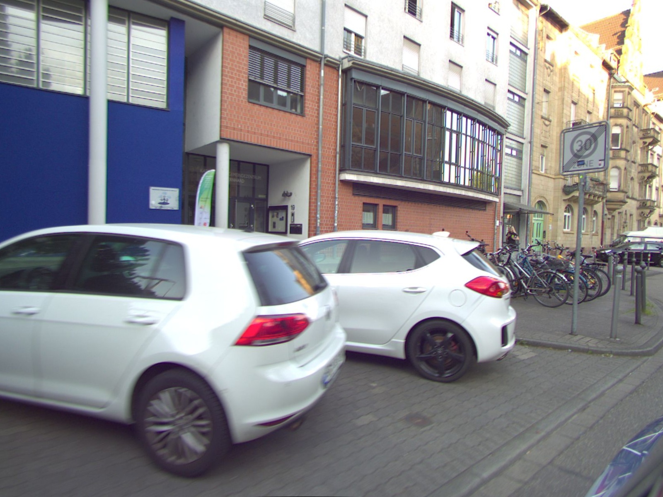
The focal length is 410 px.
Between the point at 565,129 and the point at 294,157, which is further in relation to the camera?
the point at 294,157

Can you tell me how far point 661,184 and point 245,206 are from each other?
54.1m

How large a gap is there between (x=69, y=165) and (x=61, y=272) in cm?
937

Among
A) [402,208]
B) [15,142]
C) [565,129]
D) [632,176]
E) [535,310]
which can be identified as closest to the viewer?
[565,129]

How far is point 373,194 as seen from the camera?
17159 mm

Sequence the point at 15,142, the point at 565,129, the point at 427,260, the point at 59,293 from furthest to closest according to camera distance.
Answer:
the point at 15,142 > the point at 565,129 > the point at 427,260 > the point at 59,293

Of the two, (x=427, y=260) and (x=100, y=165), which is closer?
(x=427, y=260)

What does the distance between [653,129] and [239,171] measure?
1827 inches

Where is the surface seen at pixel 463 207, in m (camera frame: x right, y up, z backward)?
(6.85, 2.04, -21.83)

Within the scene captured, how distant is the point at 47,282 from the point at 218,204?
10.1 meters

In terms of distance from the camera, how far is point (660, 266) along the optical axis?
24.0 metres

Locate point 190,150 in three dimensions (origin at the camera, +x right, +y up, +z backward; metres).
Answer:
(-5.04, 3.36, -14.43)

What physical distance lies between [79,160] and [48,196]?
117cm

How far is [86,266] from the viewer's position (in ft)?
8.96

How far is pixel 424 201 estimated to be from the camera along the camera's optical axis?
19450 mm

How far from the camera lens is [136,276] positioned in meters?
2.59

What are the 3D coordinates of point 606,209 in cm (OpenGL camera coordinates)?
(2402, 329, -3764)

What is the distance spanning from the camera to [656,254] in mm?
21974

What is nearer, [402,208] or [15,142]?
[15,142]

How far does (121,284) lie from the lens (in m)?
2.60

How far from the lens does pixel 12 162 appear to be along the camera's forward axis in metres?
9.72

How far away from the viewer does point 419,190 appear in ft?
63.3

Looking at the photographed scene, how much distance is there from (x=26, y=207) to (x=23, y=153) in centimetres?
131
